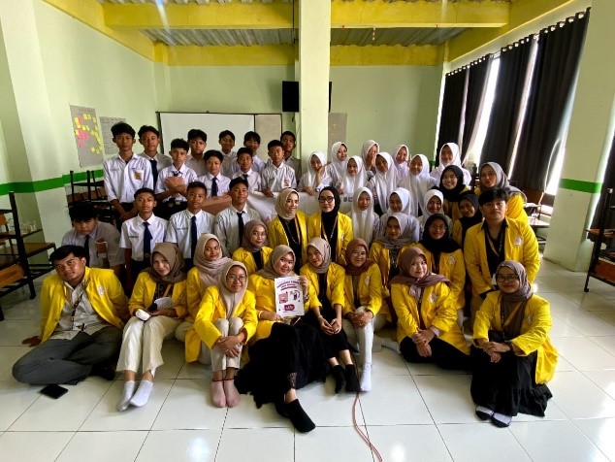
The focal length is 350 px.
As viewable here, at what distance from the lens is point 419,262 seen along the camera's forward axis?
2492 mm

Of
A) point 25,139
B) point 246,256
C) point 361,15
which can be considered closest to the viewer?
point 246,256

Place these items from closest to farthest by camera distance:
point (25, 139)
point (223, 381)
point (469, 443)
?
point (469, 443) → point (223, 381) → point (25, 139)

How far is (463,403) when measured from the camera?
2.17 m

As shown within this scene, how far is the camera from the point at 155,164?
146 inches

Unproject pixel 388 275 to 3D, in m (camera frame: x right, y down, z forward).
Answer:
(0.67, 0.37, 2.91)

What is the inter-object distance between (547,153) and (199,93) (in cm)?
710

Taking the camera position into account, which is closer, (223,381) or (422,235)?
(223,381)

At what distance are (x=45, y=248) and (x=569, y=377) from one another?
4.74 meters

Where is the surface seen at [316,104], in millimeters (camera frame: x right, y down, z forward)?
(112, -1539, 4254)

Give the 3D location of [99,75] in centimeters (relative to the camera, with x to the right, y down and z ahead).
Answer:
(-333, -249, 559)

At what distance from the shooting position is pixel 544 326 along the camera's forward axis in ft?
6.94

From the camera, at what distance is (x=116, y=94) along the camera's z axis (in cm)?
614

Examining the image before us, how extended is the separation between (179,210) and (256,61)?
5.97 m

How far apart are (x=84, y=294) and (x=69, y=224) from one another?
281 cm

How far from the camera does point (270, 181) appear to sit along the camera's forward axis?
405 centimetres

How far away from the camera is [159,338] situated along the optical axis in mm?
2387

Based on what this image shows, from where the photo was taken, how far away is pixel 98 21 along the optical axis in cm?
548

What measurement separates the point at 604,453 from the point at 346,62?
8154 mm

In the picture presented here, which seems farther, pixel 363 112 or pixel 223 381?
pixel 363 112

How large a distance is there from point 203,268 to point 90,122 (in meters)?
4.23

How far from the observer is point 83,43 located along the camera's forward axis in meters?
5.16
